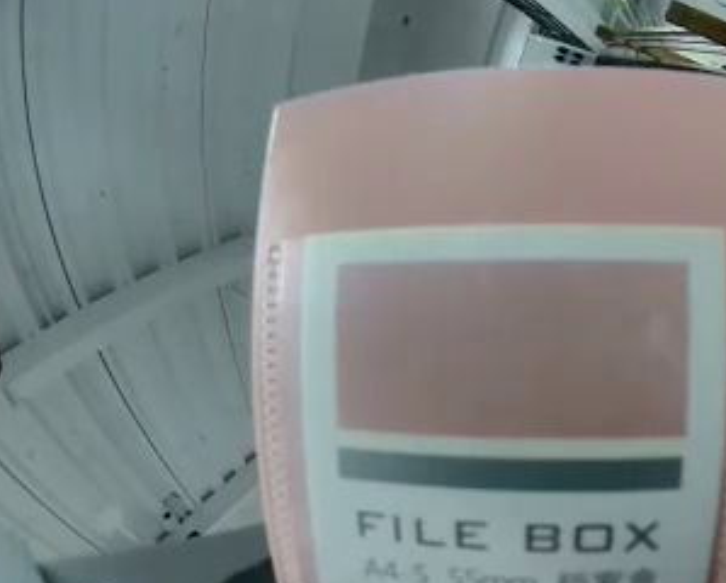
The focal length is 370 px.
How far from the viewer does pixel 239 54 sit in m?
1.565

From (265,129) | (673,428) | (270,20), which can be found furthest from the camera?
(265,129)

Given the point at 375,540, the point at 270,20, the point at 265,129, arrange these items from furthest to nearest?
the point at 265,129, the point at 270,20, the point at 375,540

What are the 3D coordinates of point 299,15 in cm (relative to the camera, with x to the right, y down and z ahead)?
(-38.4, -124.8, 161.0)

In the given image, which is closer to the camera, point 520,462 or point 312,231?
point 520,462

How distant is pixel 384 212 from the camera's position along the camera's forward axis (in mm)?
63

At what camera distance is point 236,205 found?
1.983 m

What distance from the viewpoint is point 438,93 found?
0.060 metres

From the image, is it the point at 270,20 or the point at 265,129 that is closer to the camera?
the point at 270,20

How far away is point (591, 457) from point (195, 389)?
2.623 metres

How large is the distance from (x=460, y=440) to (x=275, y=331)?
0.125 feet

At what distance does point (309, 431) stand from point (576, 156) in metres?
0.063

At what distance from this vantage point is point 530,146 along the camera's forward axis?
0.051 meters

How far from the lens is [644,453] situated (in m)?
0.038

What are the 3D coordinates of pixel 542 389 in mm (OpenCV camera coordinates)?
(25, 14, 47)

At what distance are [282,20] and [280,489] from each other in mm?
1998

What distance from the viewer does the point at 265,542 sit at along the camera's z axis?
8.2cm

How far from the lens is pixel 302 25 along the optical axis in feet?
5.411

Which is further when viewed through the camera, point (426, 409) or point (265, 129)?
point (265, 129)

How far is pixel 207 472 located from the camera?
273.6 centimetres

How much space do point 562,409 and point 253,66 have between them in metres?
1.967

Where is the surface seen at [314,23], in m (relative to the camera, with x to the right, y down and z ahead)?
(-0.324, -1.263, 1.677)
